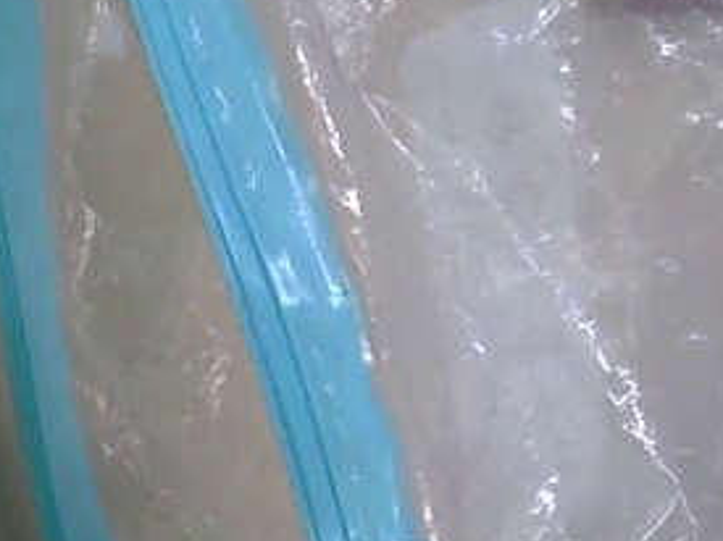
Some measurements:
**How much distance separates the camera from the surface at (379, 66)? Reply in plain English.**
The surface at (379, 66) is at a depth of 18.4 cm.

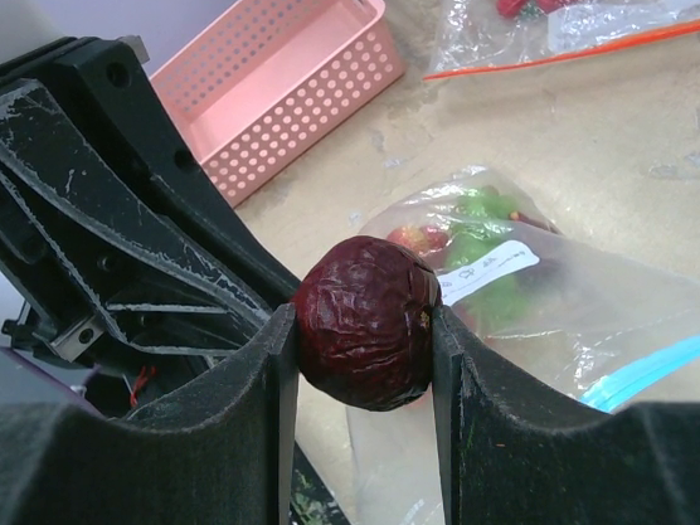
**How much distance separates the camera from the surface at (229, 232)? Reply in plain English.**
The surface at (229, 232) is at a depth of 17.0 cm.

